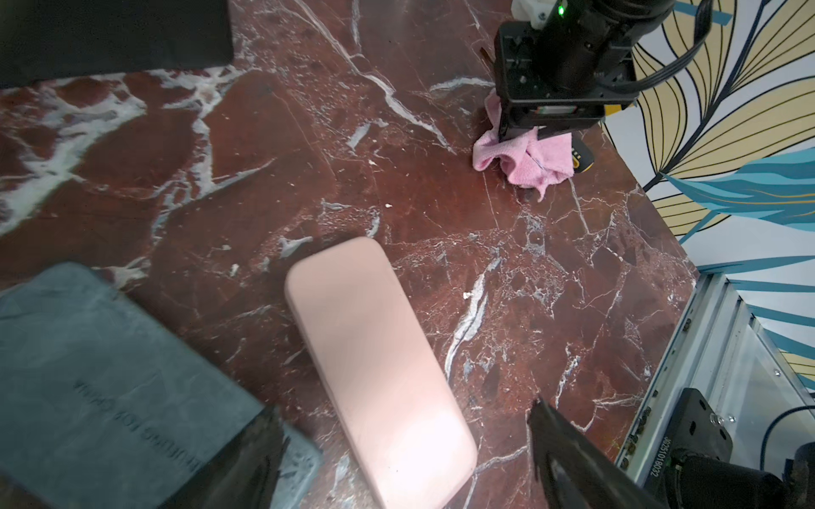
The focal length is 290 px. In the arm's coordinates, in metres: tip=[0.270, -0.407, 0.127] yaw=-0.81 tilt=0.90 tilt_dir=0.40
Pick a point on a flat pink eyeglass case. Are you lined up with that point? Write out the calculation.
Flat pink eyeglass case: at (375, 352)
Spot straight below the gripper: (348, 392)
Offset right in the image ~ 0.016 m
Offset up in the image ~ 0.022 m
Image right, in the arm's axes = (cos(yaw), sin(yaw)) = (cos(-0.81), sin(-0.81)) = (0.689, -0.724)
Image up, in the arm's axes = (-sin(yaw), cos(yaw)) = (0.724, 0.689)
Move = offset right * image right + offset up * image up = 0.016 * (0.689, -0.724) + 0.022 * (0.724, 0.689) = (0.027, 0.004) m
Target = tip + move = (0.270, -0.407) + (0.027, 0.004) = (0.297, -0.403) m
Length of the move = sqrt(0.027**2 + 0.004**2) = 0.027 m
Lined up (within 0.02 m)? 0.027 >= 0.02, so no
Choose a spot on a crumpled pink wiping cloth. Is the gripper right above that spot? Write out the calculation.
Crumpled pink wiping cloth: at (529, 165)
Spot straight below the gripper: (348, 392)
Offset right in the image ~ 0.172 m
Offset up in the image ~ 0.195 m
Image right, in the arm's axes = (cos(yaw), sin(yaw)) = (cos(-0.81), sin(-0.81)) = (0.689, -0.724)
Image up, in the arm's axes = (-sin(yaw), cos(yaw)) = (0.724, 0.689)
Move = offset right * image right + offset up * image up = 0.172 * (0.689, -0.724) + 0.195 * (0.724, 0.689) = (0.260, 0.010) m
Target = tip + move = (0.270, -0.407) + (0.260, 0.010) = (0.530, -0.397) m
Length of the move = sqrt(0.260**2 + 0.010**2) = 0.260 m
Lined up (within 0.02 m)? 0.260 >= 0.02, so no
